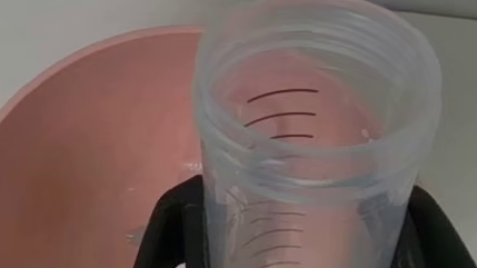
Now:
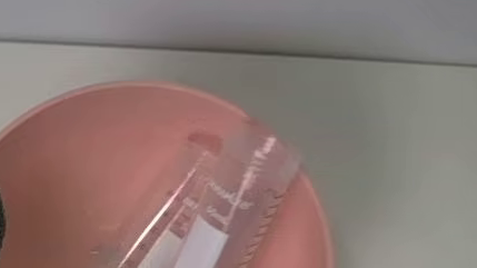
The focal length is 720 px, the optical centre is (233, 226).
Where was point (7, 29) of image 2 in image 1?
out of view
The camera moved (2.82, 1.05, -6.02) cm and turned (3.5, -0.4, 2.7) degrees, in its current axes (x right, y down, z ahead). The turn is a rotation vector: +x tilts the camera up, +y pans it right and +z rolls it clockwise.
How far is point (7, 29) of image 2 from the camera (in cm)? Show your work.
Match in image 1: out of view, so can't triangulate
Depth by eye ≈ 37.0 cm
